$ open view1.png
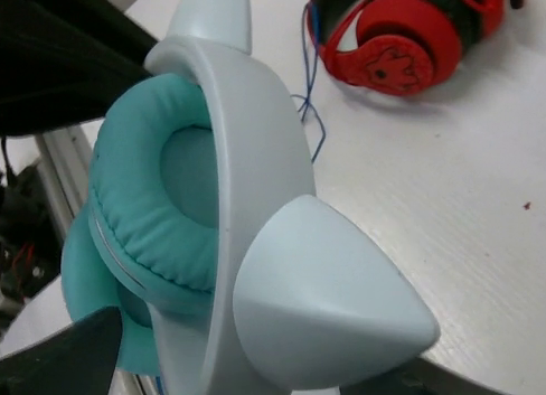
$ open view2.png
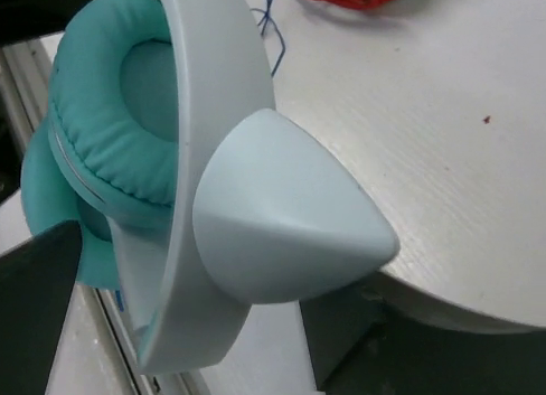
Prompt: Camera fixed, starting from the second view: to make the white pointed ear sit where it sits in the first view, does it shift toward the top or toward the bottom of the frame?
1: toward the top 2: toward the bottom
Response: 2

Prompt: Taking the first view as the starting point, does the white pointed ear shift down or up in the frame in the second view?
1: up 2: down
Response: 1

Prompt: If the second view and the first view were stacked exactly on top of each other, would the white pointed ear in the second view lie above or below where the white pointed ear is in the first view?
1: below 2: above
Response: 2

